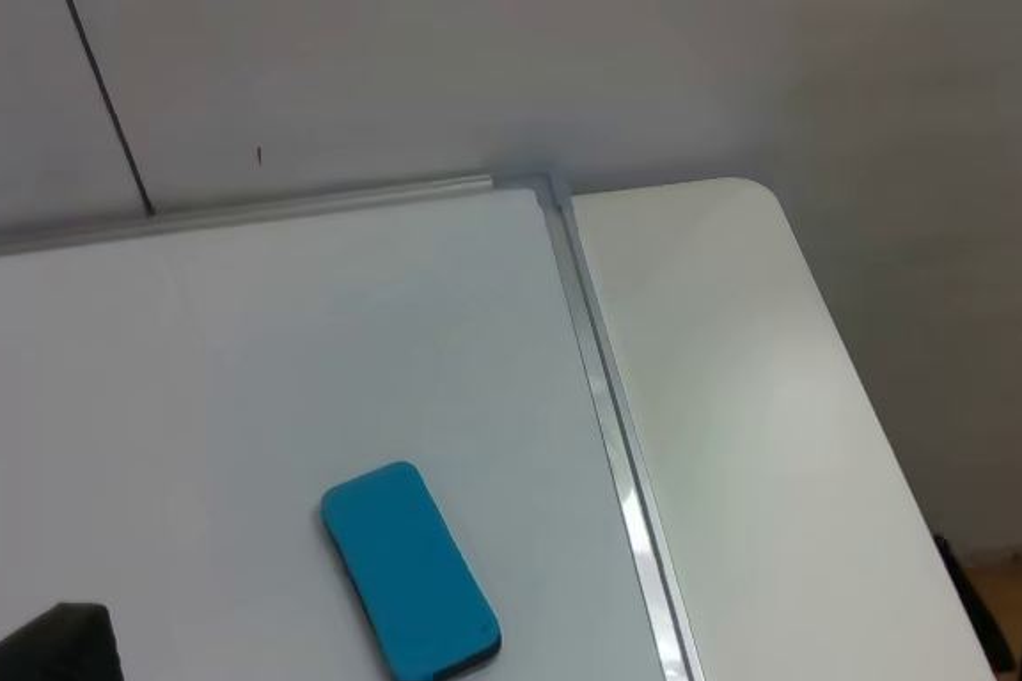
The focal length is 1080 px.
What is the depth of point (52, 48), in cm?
56.4
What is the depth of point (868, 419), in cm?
57.4
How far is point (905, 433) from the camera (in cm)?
103.5
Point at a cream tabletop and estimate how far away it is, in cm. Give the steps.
Pixel: (778, 497)
Endpoints: (674, 564), (910, 494)
Size in the image = √((910 - 674)² + (564 - 494)²) = 246 px
Actual size ≈ 12.6 cm
Depth = focal length × actual size / size in the image = 1080 × 12.6 / 246 = 55.3 cm
